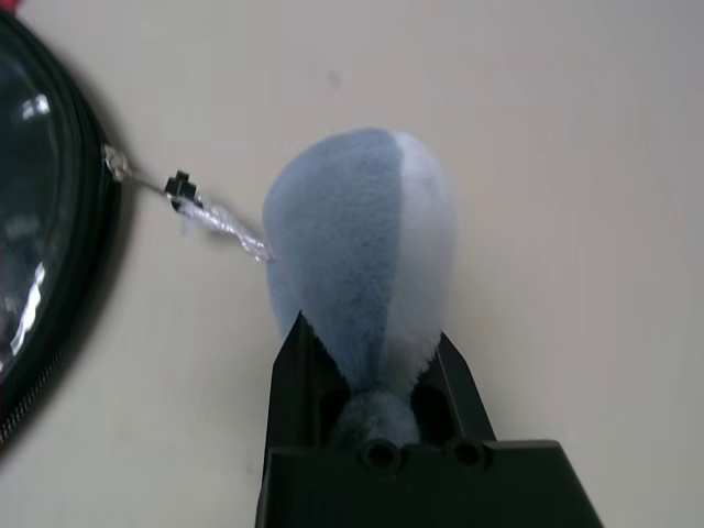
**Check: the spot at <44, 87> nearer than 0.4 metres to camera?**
yes

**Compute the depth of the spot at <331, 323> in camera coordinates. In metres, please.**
0.113 metres

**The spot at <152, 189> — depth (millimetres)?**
187 millimetres

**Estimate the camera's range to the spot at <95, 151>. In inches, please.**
6.8 inches

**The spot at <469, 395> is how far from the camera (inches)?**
3.8 inches

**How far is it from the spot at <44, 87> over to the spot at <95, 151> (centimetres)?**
3.1 centimetres

